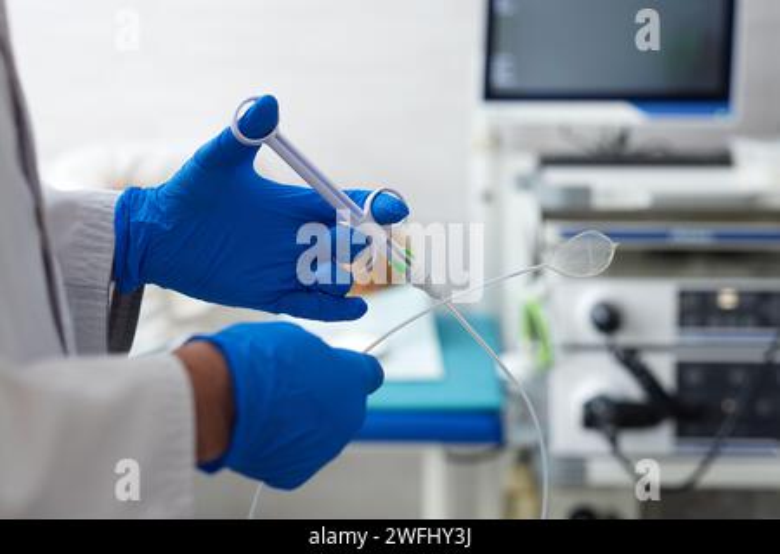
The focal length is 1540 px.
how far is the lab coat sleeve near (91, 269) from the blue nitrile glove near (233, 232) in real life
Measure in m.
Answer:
0.105 m
